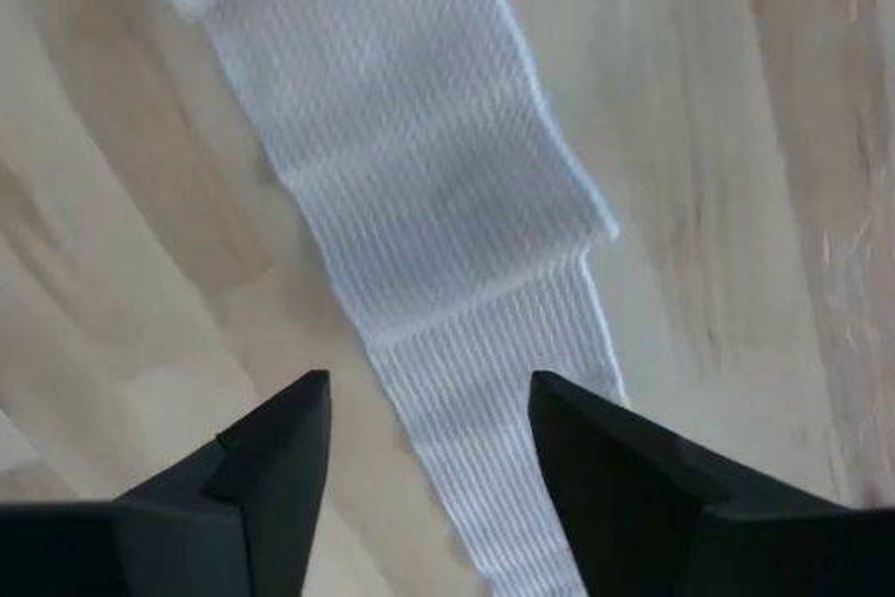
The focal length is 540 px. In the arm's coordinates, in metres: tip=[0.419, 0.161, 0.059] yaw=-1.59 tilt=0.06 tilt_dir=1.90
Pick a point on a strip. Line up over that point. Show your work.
Strip: pixel (474, 334)
Spot straight below the gripper: (424, 283)
Gap right in the picture ≈ 0.017 m
Gap up in the picture ≈ -0.018 m
Picture right, in the arm's axes = (cos(yaw), sin(yaw)) = (cos(-1.59), sin(-1.59)) = (-0.019, -1.000)
Picture up, in the arm's axes = (-sin(yaw), cos(yaw)) = (1.000, -0.019)
Move = gap right · picture right + gap up · picture up = 0.017 · (-0.019, -1.000) + (-0.018) · (1.000, -0.019) = (-0.018, -0.017) m
Target = tip + move = (0.419, 0.161) + (-0.018, -0.017) = (0.401, 0.144) m
Distance to move = √((-0.018)² + (-0.017)²) = 0.025 m
Lined up to begin with (within 0.02 m)? 0.025 ≥ 0.02, so no
